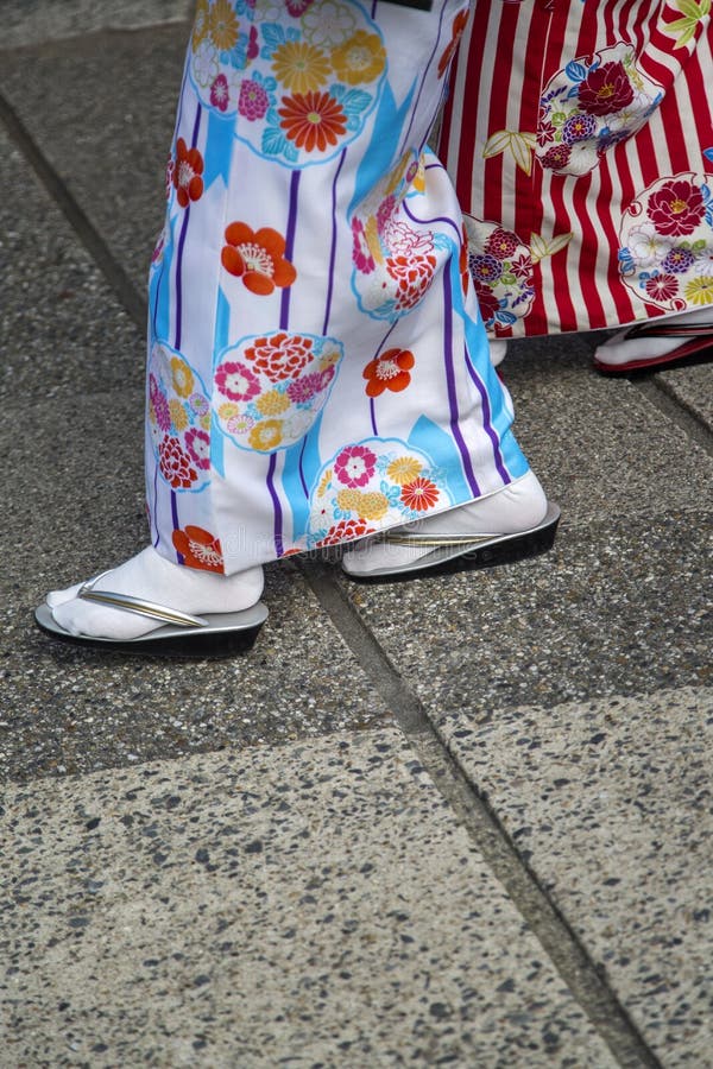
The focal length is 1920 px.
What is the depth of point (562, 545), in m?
2.072
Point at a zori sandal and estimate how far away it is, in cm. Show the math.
Location: (172, 630)
Endpoints: (35, 618), (256, 634)
Size in the image = √((256 - 35)² + (634 - 618)²) = 222 px
True size ≈ 22.4 cm
Distance = focal length · true size / size in the image = 1920 · 22.4 / 222 = 193.7 cm
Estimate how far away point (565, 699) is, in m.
1.859
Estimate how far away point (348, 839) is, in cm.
174.6
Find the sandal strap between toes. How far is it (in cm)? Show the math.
Location: (139, 606)
Endpoints: (80, 589), (206, 625)
Size in the image = √((206 - 80)² + (625 - 589)²) = 131 px
True size ≈ 13.1 cm
Distance = focal length · true size / size in the image = 1920 · 13.1 / 131 = 192.0 cm
